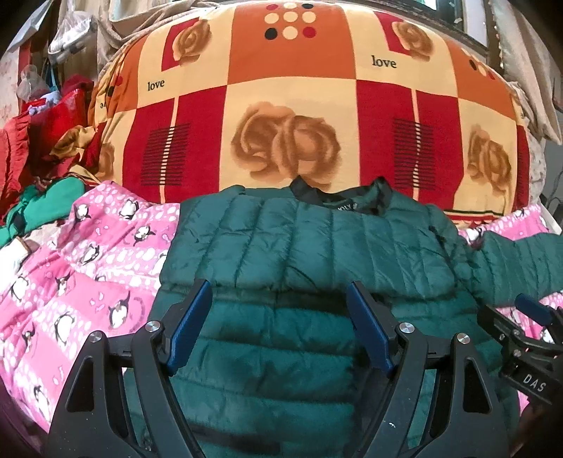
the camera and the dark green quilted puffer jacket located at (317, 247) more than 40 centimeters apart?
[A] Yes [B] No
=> B
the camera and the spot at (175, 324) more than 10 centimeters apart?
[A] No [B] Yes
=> A
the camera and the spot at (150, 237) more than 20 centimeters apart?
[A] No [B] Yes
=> B
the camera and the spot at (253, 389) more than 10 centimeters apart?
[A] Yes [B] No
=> A
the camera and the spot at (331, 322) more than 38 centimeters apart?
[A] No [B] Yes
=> A
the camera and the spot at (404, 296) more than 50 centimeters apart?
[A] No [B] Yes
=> A
